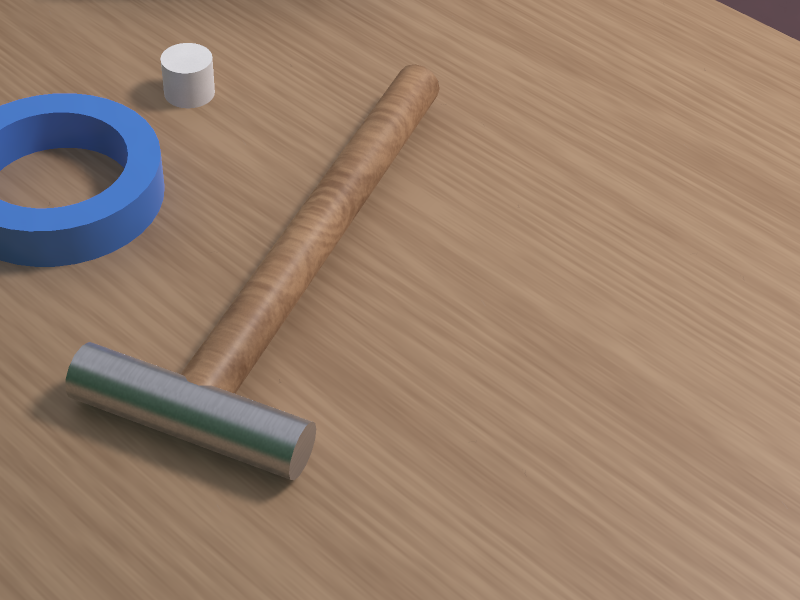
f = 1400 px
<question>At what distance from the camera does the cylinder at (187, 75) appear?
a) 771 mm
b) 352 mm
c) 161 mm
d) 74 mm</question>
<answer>a</answer>
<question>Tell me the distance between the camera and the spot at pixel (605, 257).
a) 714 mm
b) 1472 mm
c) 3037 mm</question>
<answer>a</answer>
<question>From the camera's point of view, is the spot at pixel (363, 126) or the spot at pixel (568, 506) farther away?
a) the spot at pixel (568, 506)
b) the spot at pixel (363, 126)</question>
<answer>b</answer>
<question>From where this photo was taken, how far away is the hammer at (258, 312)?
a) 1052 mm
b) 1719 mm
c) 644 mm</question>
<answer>c</answer>
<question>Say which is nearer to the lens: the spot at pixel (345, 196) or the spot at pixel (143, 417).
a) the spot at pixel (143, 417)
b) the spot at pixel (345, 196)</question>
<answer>a</answer>
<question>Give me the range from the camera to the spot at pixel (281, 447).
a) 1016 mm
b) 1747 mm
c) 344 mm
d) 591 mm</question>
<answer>d</answer>
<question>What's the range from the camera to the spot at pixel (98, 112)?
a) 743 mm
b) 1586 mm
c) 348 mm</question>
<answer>a</answer>
